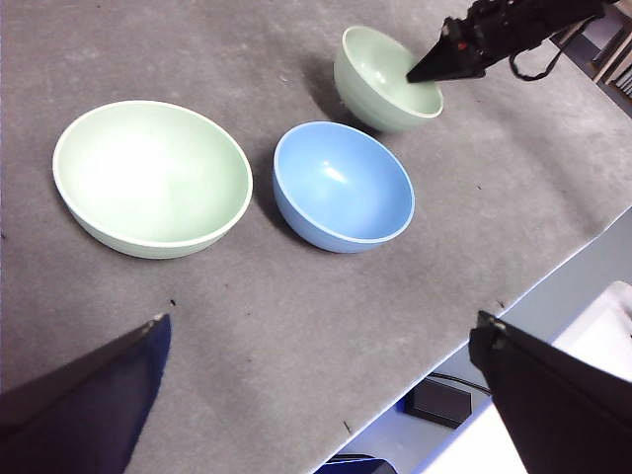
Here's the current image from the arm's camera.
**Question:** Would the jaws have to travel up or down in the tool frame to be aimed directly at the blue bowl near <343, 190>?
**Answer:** down

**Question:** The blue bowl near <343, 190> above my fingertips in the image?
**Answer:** yes

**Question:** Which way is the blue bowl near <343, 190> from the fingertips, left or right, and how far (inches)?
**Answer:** 0.8 in right

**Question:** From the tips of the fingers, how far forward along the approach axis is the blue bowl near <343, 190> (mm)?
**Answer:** ~331 mm

